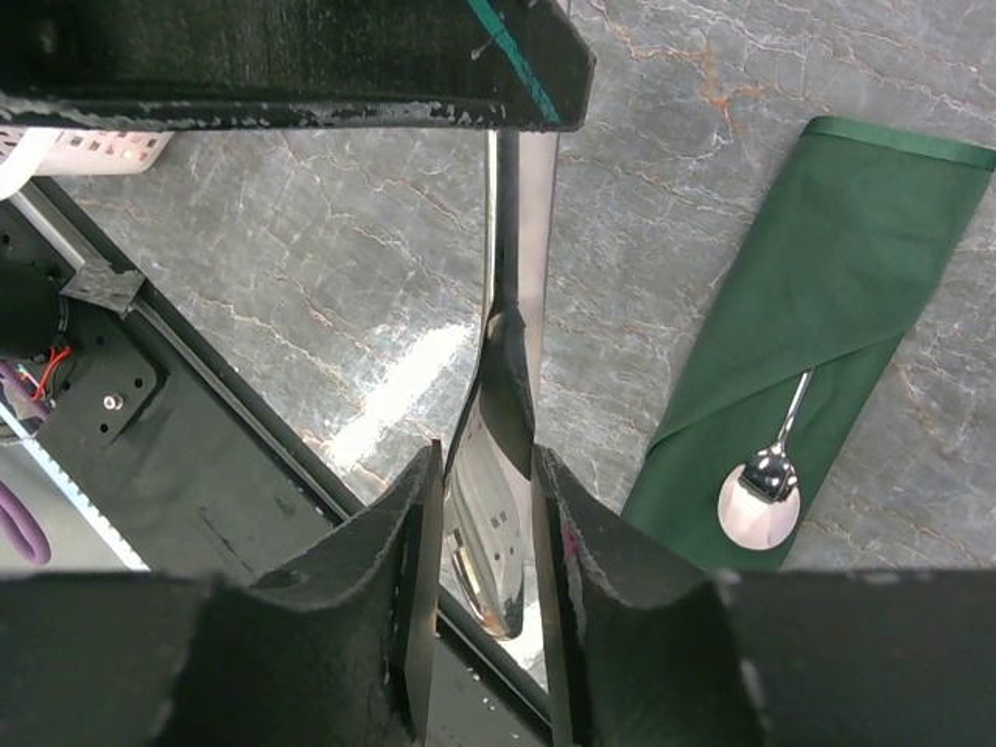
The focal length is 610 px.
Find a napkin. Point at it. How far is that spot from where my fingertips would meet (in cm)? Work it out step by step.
Where the fingertips would meet: pixel (487, 460), depth ≈ 14.9 cm
Napkin: pixel (856, 232), depth ≈ 28.1 cm
Ahead = object depth - fingertip depth = 28.1 - 14.9 = 13.2 cm
Right of the fingertips ≈ 17.0 cm
Down from the fingertips ≈ -8.7 cm
Total distance = √(ahead² + right² + down²) = √(13.2² + 17.0² + (-8.7)²) = 23.2 cm
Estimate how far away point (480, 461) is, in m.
0.14
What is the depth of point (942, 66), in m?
0.29
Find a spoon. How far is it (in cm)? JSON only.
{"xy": [758, 497], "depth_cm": 28.8}
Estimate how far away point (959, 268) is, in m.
0.29
